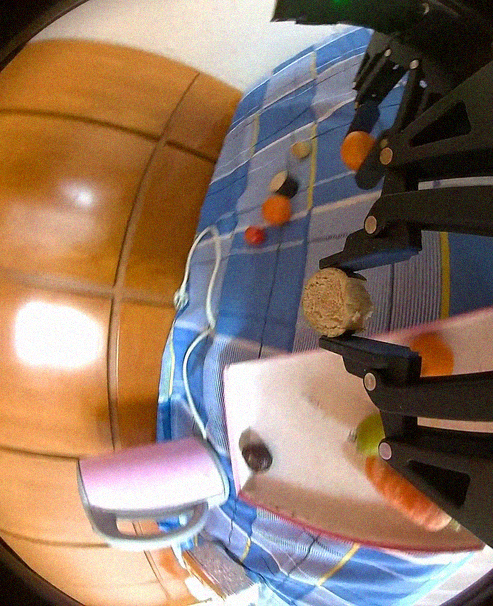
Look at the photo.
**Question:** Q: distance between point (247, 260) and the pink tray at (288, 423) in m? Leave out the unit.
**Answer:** 0.224

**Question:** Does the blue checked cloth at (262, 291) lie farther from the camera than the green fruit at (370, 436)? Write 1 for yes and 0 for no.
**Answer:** 1

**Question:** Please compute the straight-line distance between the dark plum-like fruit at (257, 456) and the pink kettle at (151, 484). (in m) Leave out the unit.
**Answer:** 0.170

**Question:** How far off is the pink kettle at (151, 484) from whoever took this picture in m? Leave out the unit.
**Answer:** 0.228

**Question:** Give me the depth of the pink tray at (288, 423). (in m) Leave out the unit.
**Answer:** 0.229

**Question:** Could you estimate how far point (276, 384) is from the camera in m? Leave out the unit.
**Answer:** 0.249

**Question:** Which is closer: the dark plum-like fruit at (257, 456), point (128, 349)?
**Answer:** dark plum-like fruit at (257, 456)

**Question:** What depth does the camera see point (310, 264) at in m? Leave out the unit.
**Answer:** 0.250

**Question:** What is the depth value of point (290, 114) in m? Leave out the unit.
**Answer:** 0.313

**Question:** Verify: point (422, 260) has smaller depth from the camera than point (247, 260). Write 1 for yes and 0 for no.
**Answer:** 1

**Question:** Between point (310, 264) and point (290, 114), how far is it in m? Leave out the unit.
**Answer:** 0.303

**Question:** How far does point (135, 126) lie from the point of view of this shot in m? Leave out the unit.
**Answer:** 0.374

